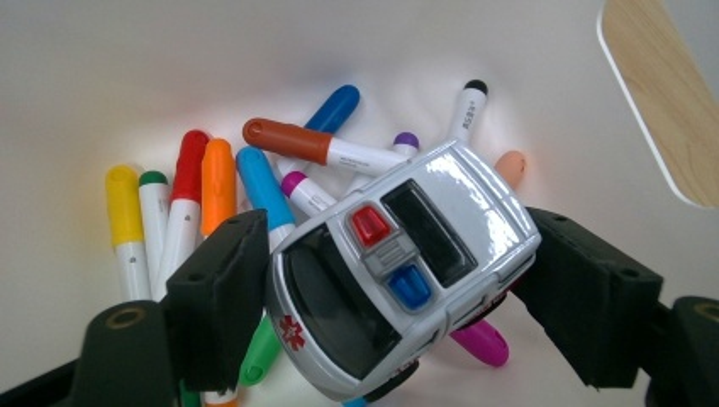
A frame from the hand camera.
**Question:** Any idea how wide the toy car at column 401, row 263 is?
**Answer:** 3.6 centimetres.

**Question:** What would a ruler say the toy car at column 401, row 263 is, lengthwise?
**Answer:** 6.1 centimetres.

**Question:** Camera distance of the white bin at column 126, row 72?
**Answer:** 17.5 centimetres.

